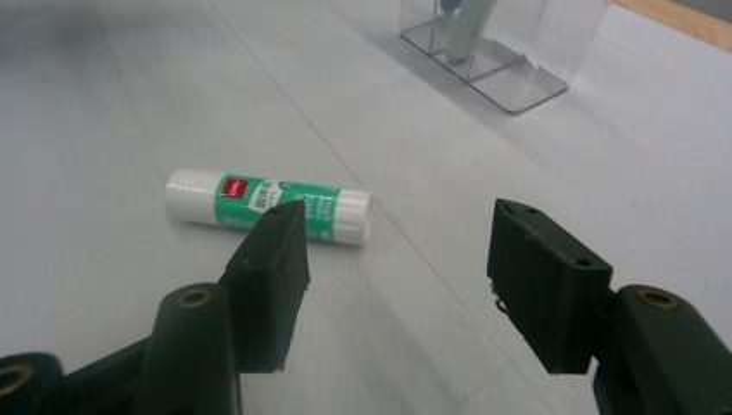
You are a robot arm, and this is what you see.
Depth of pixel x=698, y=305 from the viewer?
~161 millimeters

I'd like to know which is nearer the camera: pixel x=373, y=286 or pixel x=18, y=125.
Pixel x=373, y=286

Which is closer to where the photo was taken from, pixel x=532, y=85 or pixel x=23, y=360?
Pixel x=23, y=360

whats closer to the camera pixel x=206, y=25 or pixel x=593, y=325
Pixel x=593, y=325

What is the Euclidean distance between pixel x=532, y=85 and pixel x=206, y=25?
~265 millimeters

